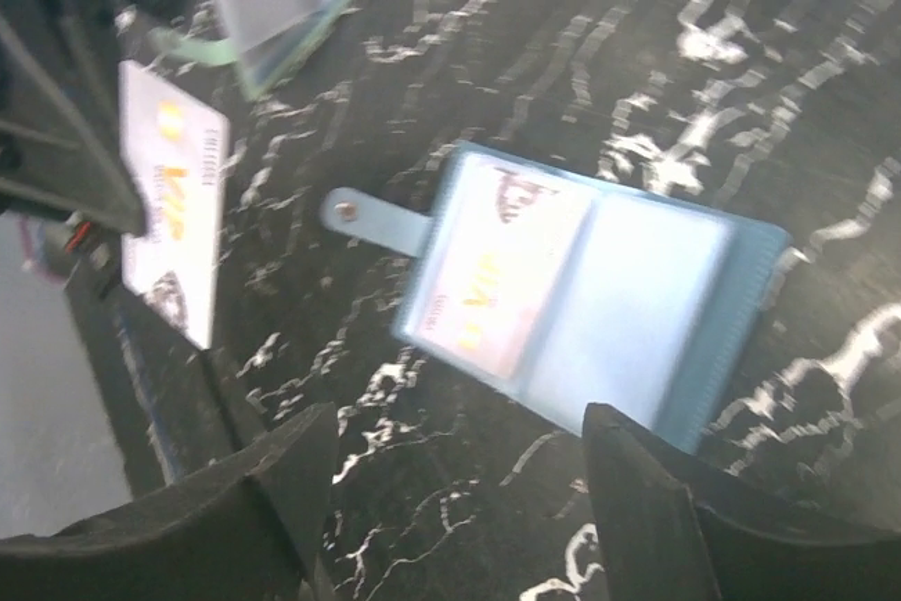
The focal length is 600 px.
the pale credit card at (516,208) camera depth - 10.6 inches
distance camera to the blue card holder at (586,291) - 9.7 inches
